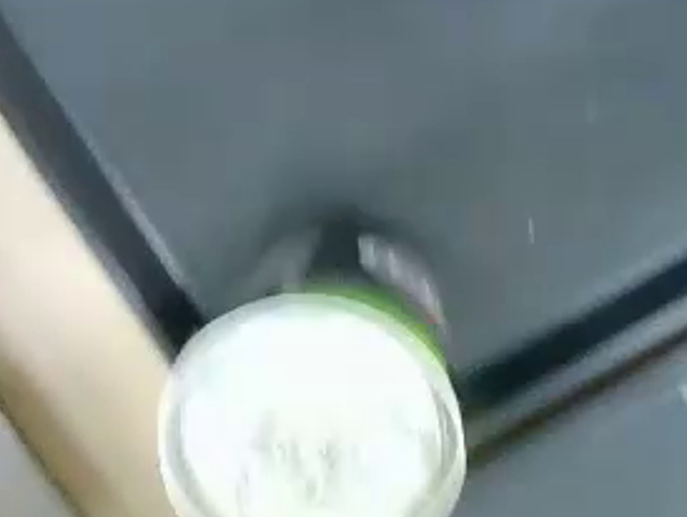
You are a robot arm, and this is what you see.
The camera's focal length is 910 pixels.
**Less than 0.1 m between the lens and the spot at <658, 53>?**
no

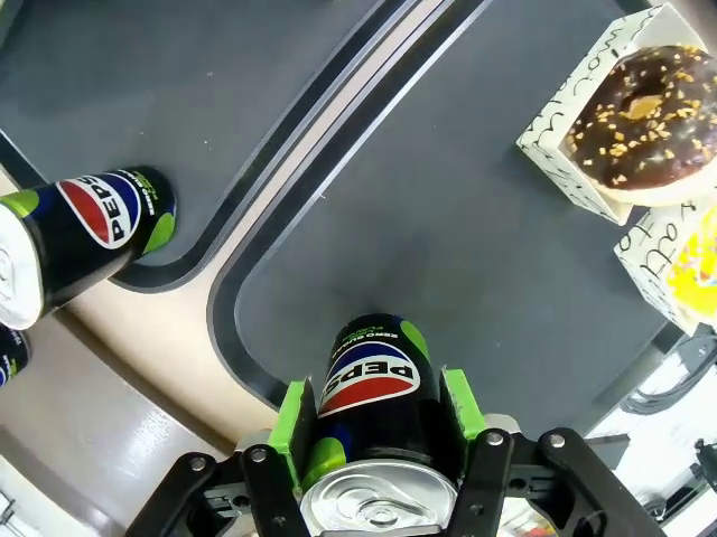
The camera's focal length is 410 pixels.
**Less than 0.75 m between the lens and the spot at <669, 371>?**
yes

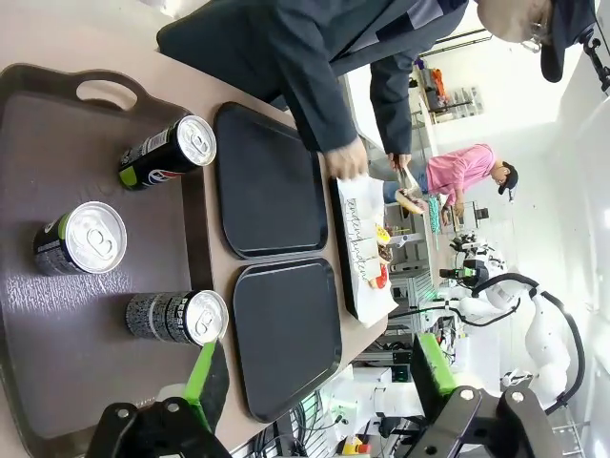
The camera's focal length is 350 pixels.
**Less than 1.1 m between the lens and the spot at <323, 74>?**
yes

